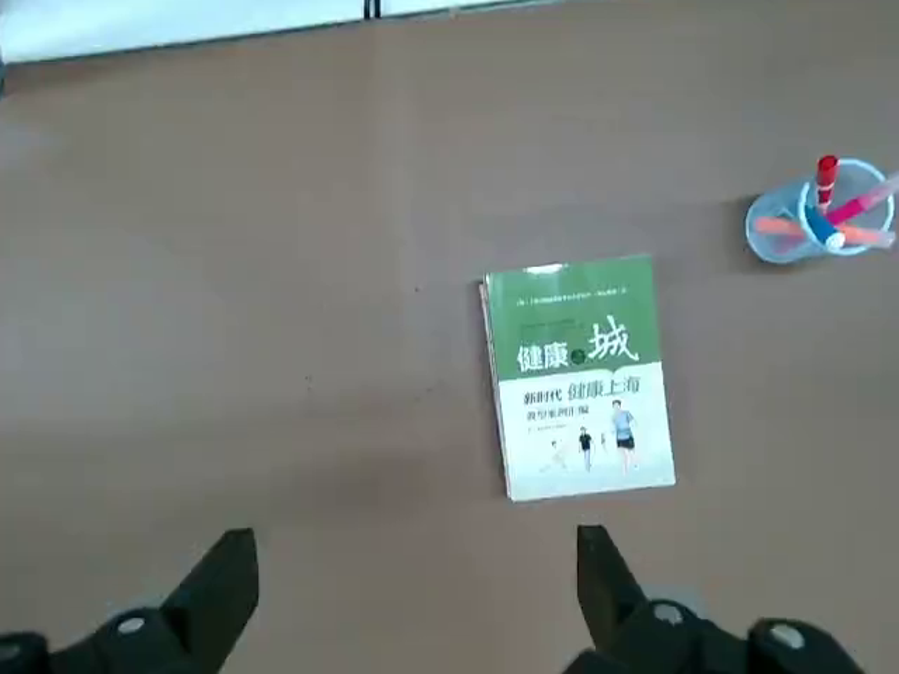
[request] Width across the book seen at [572, 329], please. In millimeters, please.
[reply] Maybe 174 millimetres.
